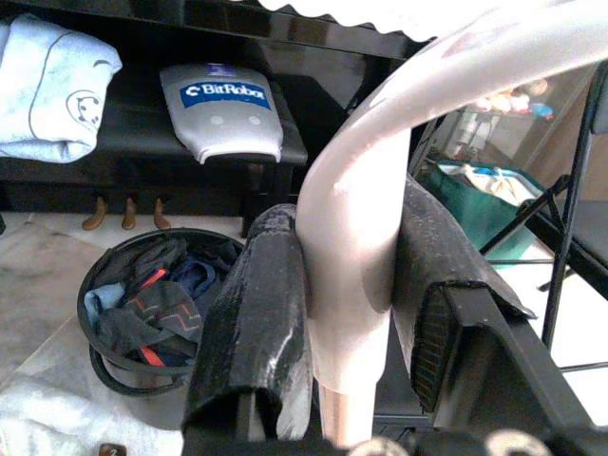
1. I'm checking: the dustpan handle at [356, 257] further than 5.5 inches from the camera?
no
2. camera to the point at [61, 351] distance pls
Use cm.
77.7 centimetres
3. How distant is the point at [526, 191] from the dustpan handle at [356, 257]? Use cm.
127.7 centimetres
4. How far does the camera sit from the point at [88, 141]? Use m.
0.518 metres
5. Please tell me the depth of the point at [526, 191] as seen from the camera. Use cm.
115.7 centimetres
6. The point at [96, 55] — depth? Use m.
0.579 metres
